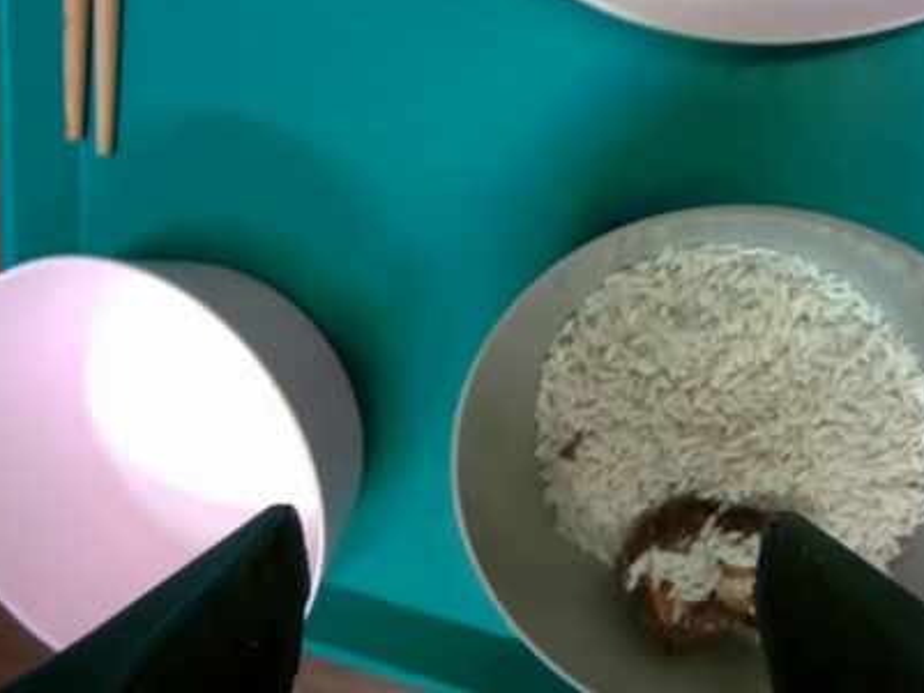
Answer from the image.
> fingers to the teal tray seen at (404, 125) how far
Give it in cm. Digits only.
13.4
